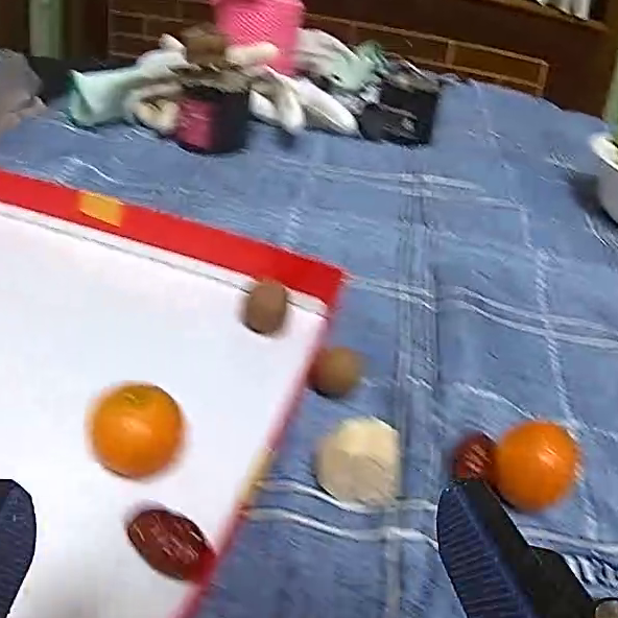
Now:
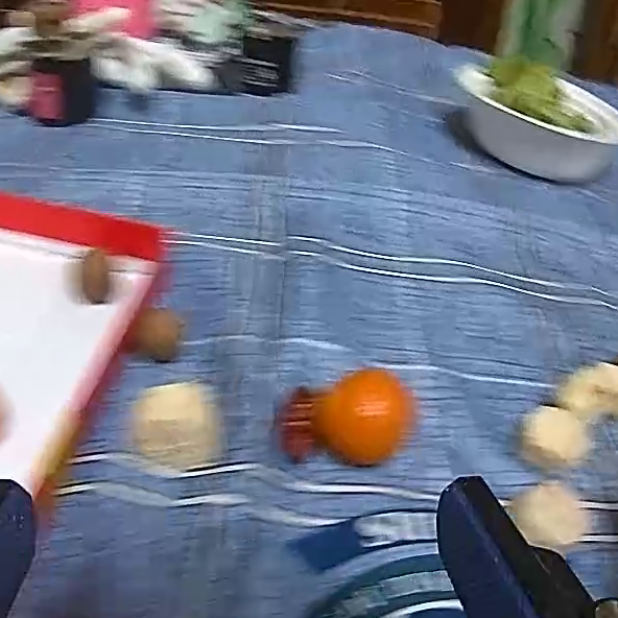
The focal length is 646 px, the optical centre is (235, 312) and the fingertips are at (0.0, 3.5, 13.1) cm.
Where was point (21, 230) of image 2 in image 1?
[187, 254]
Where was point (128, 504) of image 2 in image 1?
[318, 534]
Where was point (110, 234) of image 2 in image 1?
[283, 267]
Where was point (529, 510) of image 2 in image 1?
out of view
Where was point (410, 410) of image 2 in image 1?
[571, 463]
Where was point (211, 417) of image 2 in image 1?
[390, 455]
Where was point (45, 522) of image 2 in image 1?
[237, 546]
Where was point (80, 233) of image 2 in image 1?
[253, 263]
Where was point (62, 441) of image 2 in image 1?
[258, 467]
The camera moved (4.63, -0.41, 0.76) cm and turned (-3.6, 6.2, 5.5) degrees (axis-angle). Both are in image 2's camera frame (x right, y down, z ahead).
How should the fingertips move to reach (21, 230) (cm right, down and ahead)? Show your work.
Match in image 1: (187, 254)
Lens distortion: too large to triangulate
Estimated depth ≈ 31.1 cm
Right of the camera ≈ -10.8 cm
Down from the camera ≈ -4.2 cm
Offset = (right, down, depth) - fingertips = (-10.8, -4.2, 31.1) - (0.0, 3.5, 13.1) = (-10.8, -7.7, 18.0) cm
Between the fingers? no
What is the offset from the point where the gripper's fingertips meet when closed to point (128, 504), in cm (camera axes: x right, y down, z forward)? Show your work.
Match in image 1: (318, 534)
Lens distortion: small
Corrected for the turn = (318, 534) rotated by (3.6, -6.2, -5.5) degrees = (265, 482)
Disparity in x = 265 - 128 = 137 px
Pixels from centre = 265 - 235 = 30 px
Depth = (focal length * move right - pixels from centre * move ahead) / disparity = (646 * 4.63 - 30 * 0.76) / 137 = (2990.98 - 22.8) / 137 = 2968.18 / 137 = 21.7 cm
Right of the camera ≈ -3.7 cm
Down from the camera ≈ 6.7 cm
Offset = (right, down, depth) - fingertips = (-3.7, 6.7, 21.7) - (0.0, 3.5, 13.1) = (-3.7, 3.2, 8.6) cm
Between the fingers? no
